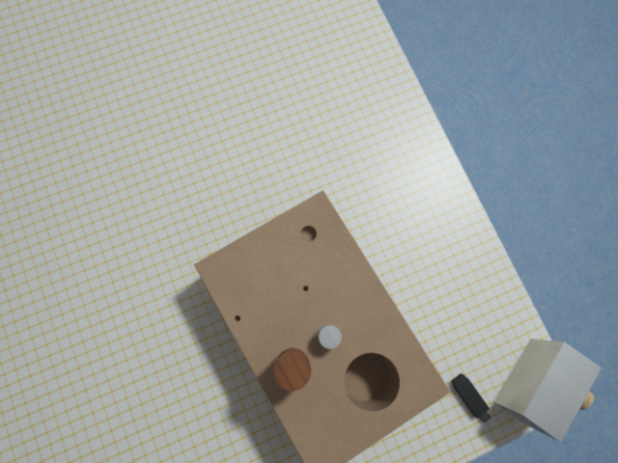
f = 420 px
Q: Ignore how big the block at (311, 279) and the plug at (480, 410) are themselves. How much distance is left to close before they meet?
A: roughly 0.019 m
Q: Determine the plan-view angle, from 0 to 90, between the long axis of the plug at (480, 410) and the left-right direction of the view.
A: roughly 56 degrees
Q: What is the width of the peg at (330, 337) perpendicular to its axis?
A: roughly 0.016 m
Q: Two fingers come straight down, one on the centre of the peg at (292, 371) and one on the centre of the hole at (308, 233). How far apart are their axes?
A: roughly 0.100 m
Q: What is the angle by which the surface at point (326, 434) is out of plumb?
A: roughly 90 degrees
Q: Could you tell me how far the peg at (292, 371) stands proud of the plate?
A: roughly 0.030 m
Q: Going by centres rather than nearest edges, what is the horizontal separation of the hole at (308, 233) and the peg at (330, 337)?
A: roughly 0.079 m
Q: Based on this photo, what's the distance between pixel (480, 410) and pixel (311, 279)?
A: roughly 0.182 m
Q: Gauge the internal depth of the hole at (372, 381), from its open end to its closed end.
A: roughly 0.037 m
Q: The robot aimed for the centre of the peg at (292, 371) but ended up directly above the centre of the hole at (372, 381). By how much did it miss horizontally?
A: roughly 0.059 m
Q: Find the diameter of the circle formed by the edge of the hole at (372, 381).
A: roughly 0.041 m
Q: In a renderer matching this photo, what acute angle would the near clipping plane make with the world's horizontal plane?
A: roughly 11 degrees
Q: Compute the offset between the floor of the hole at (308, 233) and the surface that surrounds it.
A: roughly 0.008 m
